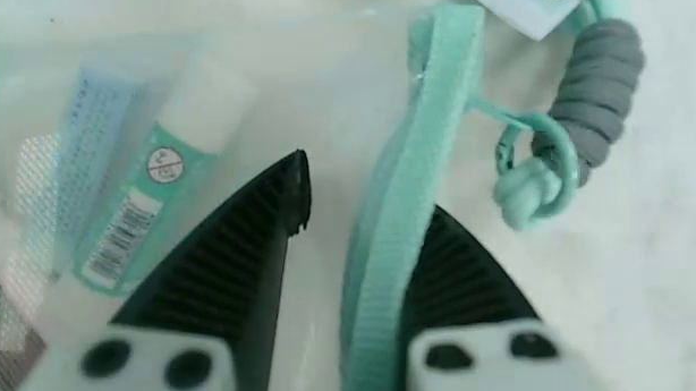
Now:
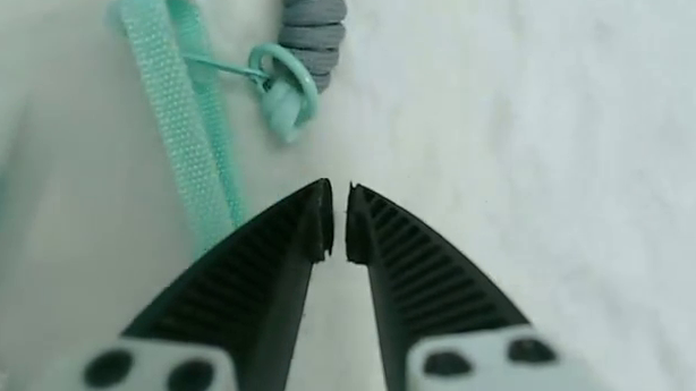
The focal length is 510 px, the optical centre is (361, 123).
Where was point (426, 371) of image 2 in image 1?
on the gripper
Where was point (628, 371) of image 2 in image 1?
out of view
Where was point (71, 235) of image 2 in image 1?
hidden
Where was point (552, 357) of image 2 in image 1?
on the gripper
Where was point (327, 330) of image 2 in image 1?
hidden
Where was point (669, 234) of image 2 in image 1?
out of view
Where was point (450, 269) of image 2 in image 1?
on the gripper
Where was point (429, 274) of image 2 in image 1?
on the gripper
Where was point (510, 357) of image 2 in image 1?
on the gripper
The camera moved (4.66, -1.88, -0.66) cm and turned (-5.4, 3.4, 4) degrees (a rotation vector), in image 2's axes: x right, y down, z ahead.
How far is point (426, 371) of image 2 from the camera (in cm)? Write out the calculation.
Same point in image 1: it moves with the camera, so can't triangulate
Estimated depth ≈ 7.3 cm
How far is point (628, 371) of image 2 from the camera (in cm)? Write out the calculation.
Same point in image 1: out of view, so can't triangulate
Estimated depth ≈ 14.6 cm
